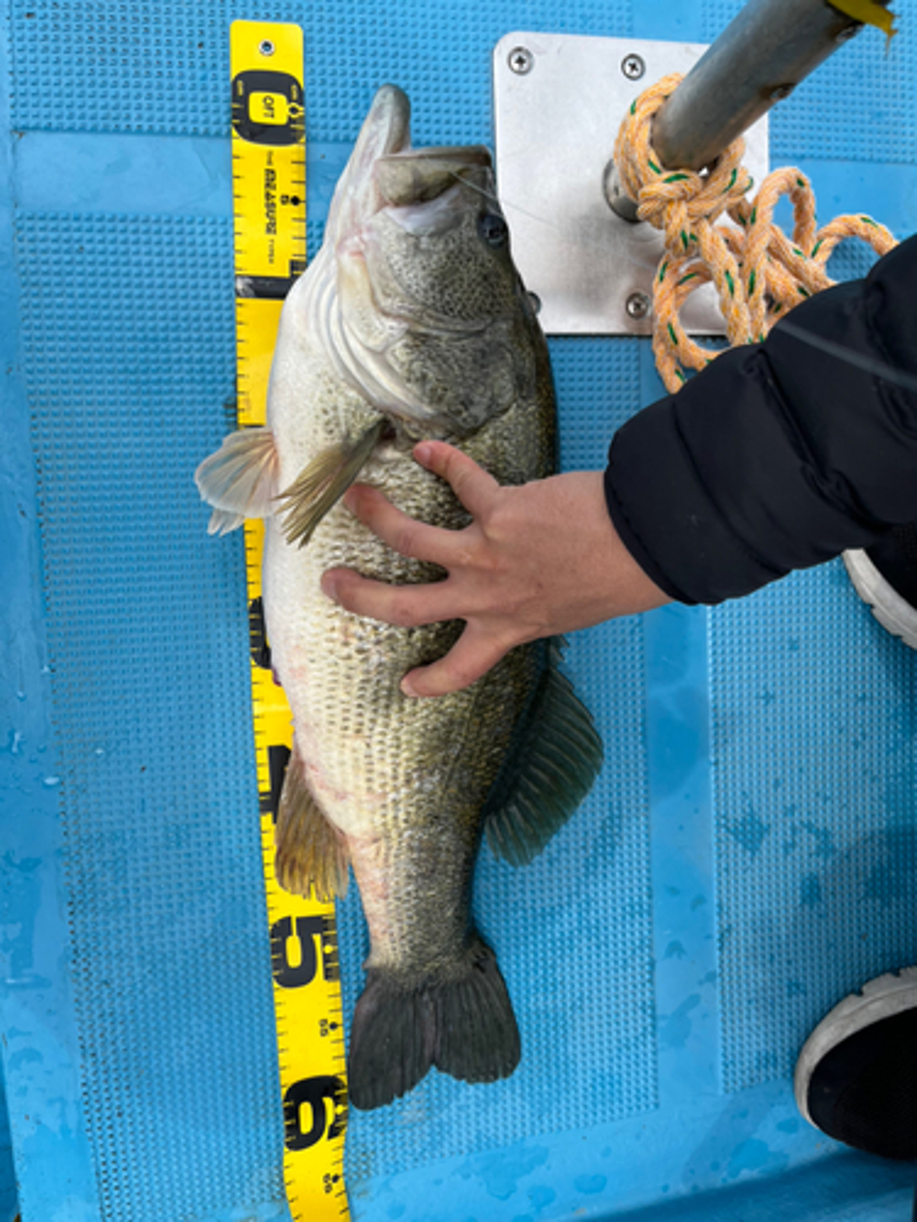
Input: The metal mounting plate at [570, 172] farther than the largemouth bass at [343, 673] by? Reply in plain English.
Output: Taking the largemouth bass at [343, 673] as the reference, the metal mounting plate at [570, 172] is farther away by 11.4 centimetres.
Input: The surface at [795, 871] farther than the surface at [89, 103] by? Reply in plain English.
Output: Taking the surface at [89, 103] as the reference, the surface at [795, 871] is farther away by 13.1 centimetres.
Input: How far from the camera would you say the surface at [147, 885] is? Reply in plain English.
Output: The surface at [147, 885] has a depth from the camera of 67.9 centimetres.
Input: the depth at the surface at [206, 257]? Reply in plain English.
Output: The distance from the camera to the surface at [206, 257] is 66.3 centimetres.
